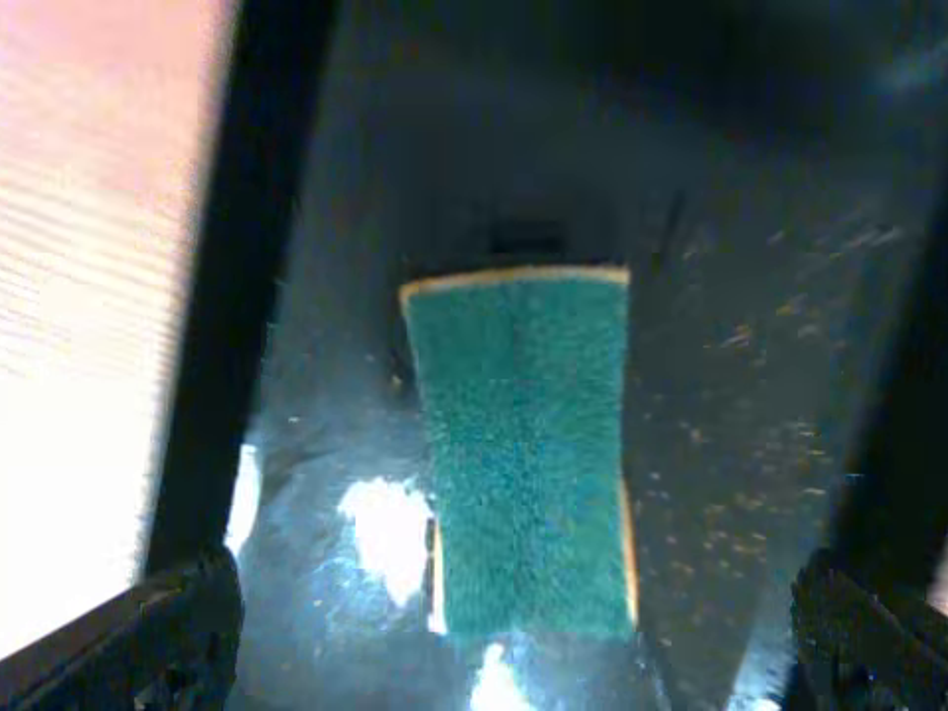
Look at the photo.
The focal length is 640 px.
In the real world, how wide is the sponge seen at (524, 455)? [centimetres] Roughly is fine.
5 centimetres.
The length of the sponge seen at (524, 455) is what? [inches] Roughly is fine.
4 inches.
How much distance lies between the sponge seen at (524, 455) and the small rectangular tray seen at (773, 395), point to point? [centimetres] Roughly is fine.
8 centimetres.
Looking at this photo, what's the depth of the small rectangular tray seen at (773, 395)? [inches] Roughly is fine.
7 inches.
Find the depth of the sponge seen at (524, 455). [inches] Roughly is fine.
6 inches.
